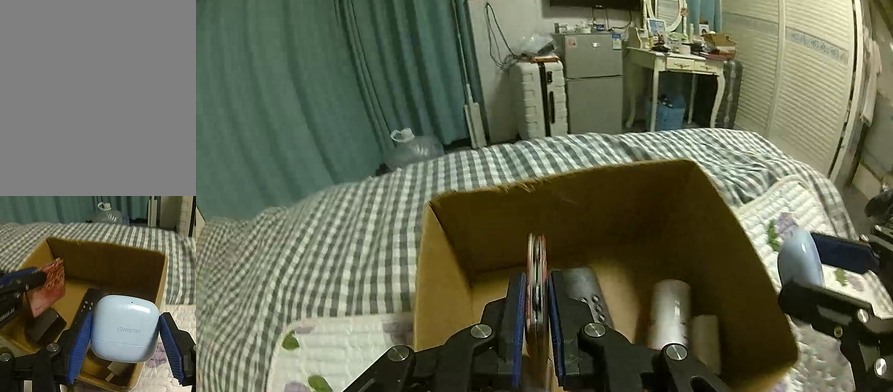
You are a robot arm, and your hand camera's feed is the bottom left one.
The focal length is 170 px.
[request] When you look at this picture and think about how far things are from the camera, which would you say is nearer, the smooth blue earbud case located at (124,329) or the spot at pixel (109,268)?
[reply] The smooth blue earbud case located at (124,329) is nearer.
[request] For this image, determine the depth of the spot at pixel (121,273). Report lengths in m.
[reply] It's roughly 0.277 meters from the lens.
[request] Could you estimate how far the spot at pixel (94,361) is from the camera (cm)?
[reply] That's 24.5 centimeters.
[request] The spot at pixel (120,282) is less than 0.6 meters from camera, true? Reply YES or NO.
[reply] YES
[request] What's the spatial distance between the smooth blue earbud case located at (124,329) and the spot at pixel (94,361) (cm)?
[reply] roughly 16.5 centimeters
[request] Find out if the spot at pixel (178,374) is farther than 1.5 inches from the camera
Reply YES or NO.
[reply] YES
